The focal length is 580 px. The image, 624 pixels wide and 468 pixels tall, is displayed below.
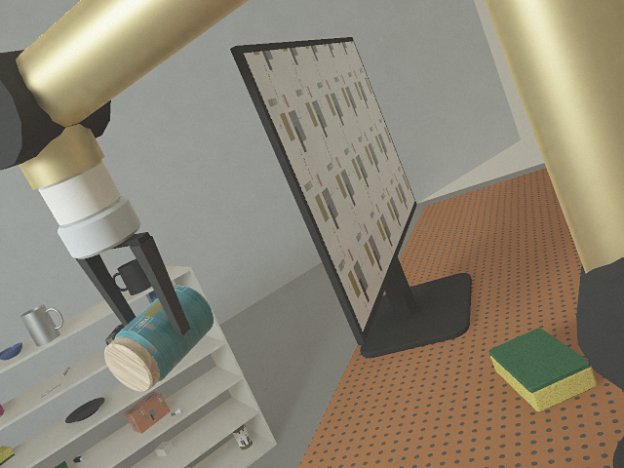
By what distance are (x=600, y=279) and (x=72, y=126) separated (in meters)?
0.453

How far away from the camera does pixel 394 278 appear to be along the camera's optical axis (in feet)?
2.953

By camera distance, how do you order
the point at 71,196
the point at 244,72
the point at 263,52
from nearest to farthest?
the point at 71,196
the point at 244,72
the point at 263,52

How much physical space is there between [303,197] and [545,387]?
318mm

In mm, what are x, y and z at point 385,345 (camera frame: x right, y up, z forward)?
(110, -166, 862)

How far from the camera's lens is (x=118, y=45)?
44.4 centimetres

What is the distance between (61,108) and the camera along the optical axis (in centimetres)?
49.7

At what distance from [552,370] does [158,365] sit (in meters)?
0.408

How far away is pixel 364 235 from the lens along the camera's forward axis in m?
0.780

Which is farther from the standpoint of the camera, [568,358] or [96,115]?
[568,358]

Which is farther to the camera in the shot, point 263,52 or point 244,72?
point 263,52

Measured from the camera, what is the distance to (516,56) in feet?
1.160

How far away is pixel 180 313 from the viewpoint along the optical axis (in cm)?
60.1

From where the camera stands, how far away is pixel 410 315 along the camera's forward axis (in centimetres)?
91.3

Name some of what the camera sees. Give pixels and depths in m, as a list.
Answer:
- jar (157, 341): 0.590 m
- monitor (350, 190): 0.786 m
- sponge (542, 369): 0.612 m

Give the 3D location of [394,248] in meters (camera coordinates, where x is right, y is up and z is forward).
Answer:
(0.129, -0.022, 0.904)

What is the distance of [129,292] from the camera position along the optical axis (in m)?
2.078

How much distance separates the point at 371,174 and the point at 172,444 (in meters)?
1.696
